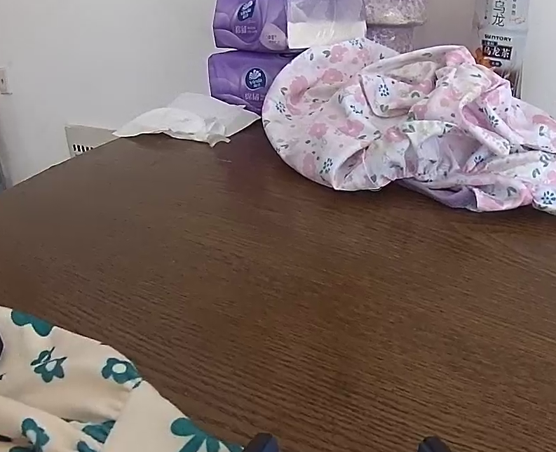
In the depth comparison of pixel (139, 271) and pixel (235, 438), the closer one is pixel (235, 438).
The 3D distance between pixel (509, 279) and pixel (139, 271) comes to 20.1 cm.
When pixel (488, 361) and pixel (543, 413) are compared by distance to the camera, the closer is pixel (543, 413).
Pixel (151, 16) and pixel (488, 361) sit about 93.1 cm from each other.
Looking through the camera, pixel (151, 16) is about 93.6 cm away.
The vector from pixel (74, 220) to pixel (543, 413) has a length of 32.0 cm.
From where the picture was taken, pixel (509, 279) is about 25.5 cm away.
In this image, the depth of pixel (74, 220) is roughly 35.9 cm.
